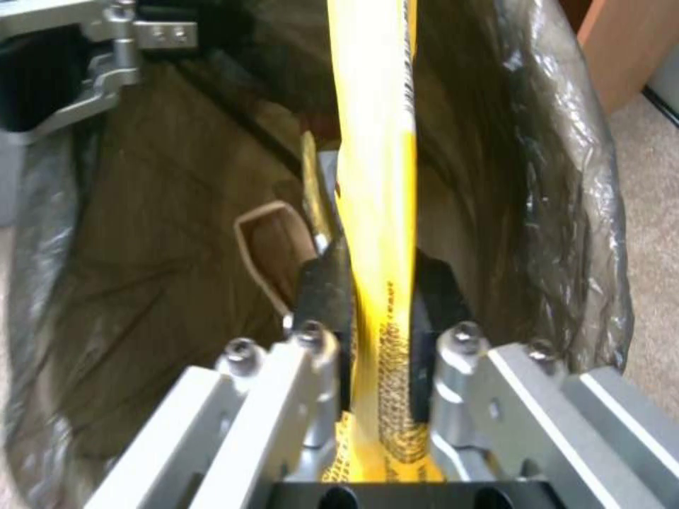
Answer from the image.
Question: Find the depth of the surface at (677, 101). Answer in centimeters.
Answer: 61.7 cm

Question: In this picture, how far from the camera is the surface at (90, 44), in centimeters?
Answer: 17.2 cm

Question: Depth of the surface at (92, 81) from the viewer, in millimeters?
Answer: 175 mm

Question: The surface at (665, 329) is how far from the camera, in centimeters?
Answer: 48.3 cm

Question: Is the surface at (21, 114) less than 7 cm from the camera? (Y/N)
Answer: N

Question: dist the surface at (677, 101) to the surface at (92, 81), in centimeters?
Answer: 87.4 cm

